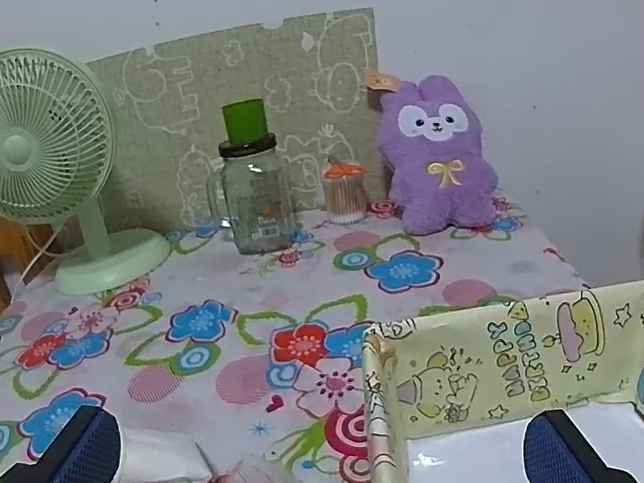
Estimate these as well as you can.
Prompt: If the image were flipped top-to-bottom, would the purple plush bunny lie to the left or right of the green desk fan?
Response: Right

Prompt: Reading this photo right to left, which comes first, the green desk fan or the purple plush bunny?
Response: The purple plush bunny

